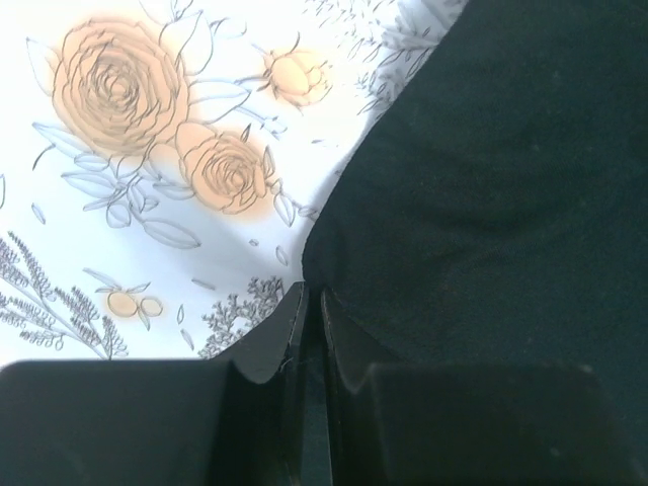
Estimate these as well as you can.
- distance from camera to pixel (523, 76) (centimetres): 12.3
- distance from camera to pixel (304, 255) (centimetres): 14.5
- distance from camera to pixel (217, 89) (centimetres): 12.3
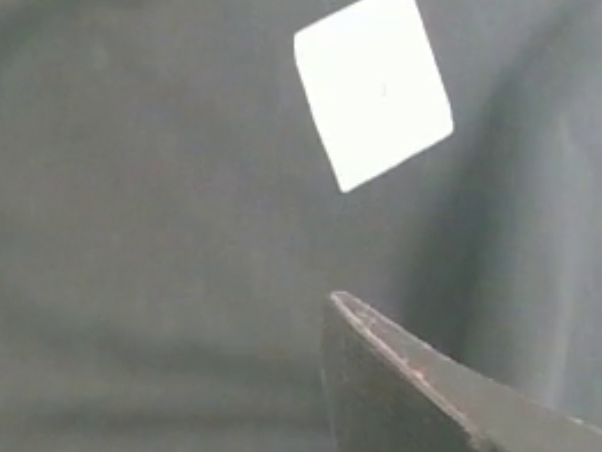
- distance from camera to pixel (201, 143) (centimetres): 28.3
- distance from camera to pixel (451, 122) (centimetres): 33.3
- distance from camera to pixel (164, 365) (centimetres): 28.8
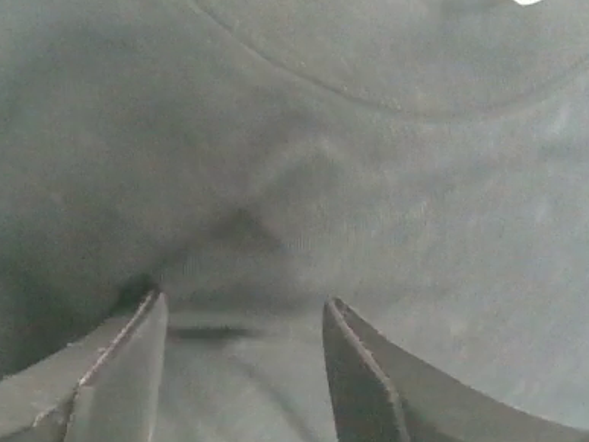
- distance from camera to pixel (472, 185) (centimetres): 16.7
- distance from camera to pixel (352, 57) (centimetres): 13.5
- distance from camera to pixel (47, 203) (centimetres): 12.5
